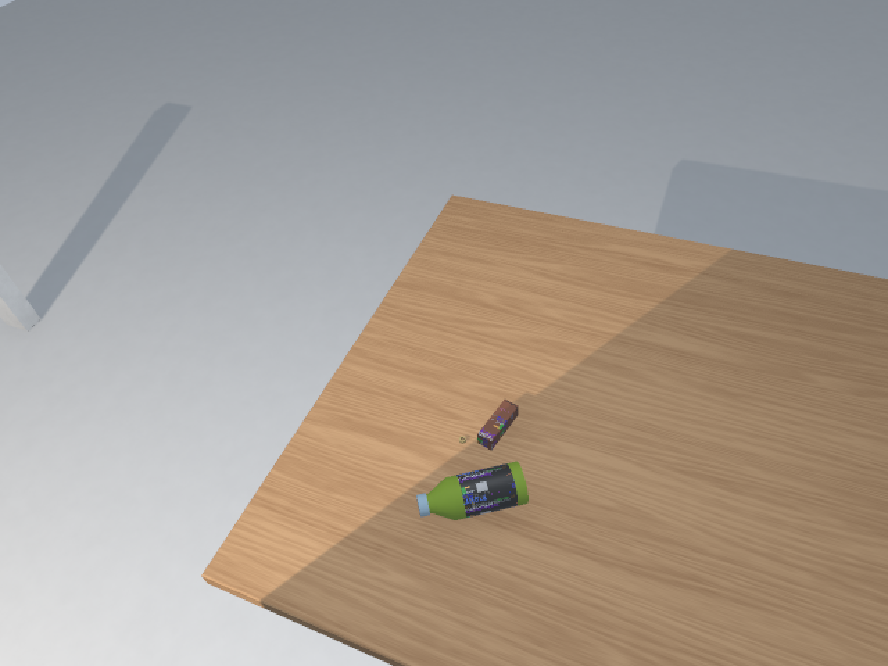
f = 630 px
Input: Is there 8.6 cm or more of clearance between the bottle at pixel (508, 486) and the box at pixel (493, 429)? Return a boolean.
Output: False
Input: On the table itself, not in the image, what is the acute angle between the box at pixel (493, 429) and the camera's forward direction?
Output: Approx. 38°
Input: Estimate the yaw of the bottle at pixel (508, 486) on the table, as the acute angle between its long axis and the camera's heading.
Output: Approx. 80°
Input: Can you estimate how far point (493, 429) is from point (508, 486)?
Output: Approx. 11.6 cm
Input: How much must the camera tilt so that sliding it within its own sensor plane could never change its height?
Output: Approx. 43°
